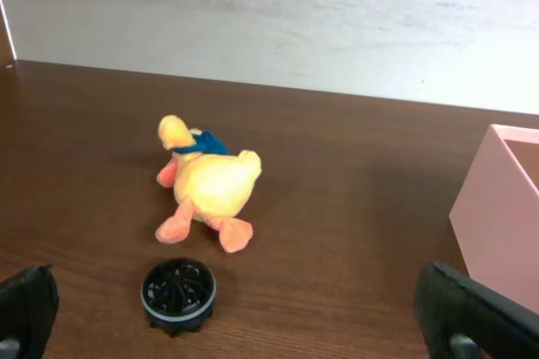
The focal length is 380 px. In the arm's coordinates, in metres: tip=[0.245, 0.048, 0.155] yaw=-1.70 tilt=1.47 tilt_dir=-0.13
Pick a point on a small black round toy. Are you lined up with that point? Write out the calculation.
Small black round toy: at (179, 292)
Where the gripper would land if lowered vertically: below the picture
Error right in the picture ≈ -0.035 m
Error up in the picture ≈ 0.104 m
Picture right, in the arm's axes = (cos(yaw), sin(yaw)) = (cos(-1.70), sin(-1.70)) = (-0.129, -0.992)
Picture up, in the arm's axes = (-sin(yaw), cos(yaw)) = (0.992, -0.129)
Move = error right × picture right + error up × picture up = -0.035 × (-0.129, -0.992) + 0.104 × (0.992, -0.129) = (0.108, 0.021) m
Goal = tip + move = (0.245, 0.048) + (0.108, 0.021) = (0.353, 0.069) m
Distance to move = √(0.108² + 0.021²) = 0.110 m
Lined up (within 0.02 m)? 0.110 ≥ 0.02, so no
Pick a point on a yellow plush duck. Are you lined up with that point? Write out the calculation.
Yellow plush duck: at (208, 187)
Where the gripper would land if lowered vertically: below the picture
Error right in the picture ≈ -0.021 m
Error up in the picture ≈ 0.191 m
Picture right, in the arm's axes = (cos(yaw), sin(yaw)) = (cos(-1.70), sin(-1.70)) = (-0.129, -0.992)
Picture up, in the arm's axes = (-sin(yaw), cos(yaw)) = (0.992, -0.129)
Move = error right × picture right + error up × picture up = -0.021 × (-0.129, -0.992) + 0.191 × (0.992, -0.129) = (0.192, -0.004) m
Goal = tip + move = (0.245, 0.048) + (0.192, -0.004) = (0.437, 0.044) m
Distance to move = √(0.192² + (-0.004)²) = 0.192 m
Lined up (within 0.02 m)? 0.192 ≥ 0.02, so no
